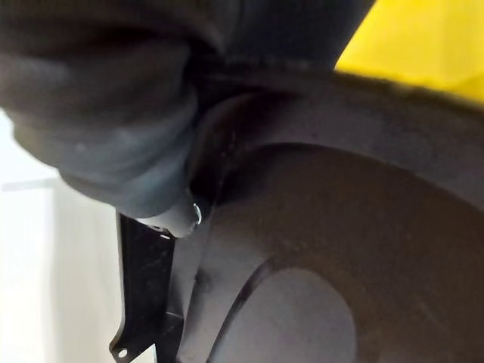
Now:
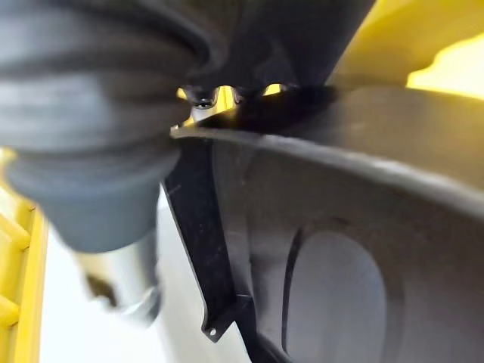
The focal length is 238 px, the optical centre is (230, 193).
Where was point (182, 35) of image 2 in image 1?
on the gripper
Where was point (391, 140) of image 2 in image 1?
out of view
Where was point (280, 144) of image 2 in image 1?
moved
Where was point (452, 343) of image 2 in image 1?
out of view
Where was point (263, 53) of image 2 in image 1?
moved
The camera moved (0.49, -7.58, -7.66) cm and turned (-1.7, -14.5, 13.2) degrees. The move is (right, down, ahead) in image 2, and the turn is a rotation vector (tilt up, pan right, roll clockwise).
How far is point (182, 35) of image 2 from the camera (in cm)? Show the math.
Same point in image 1: it moves with the camera, so can't triangulate
Estimated depth: about 5.3 cm
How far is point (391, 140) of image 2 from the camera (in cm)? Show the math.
Same point in image 1: out of view, so can't triangulate
Estimated depth: about 6.1 cm
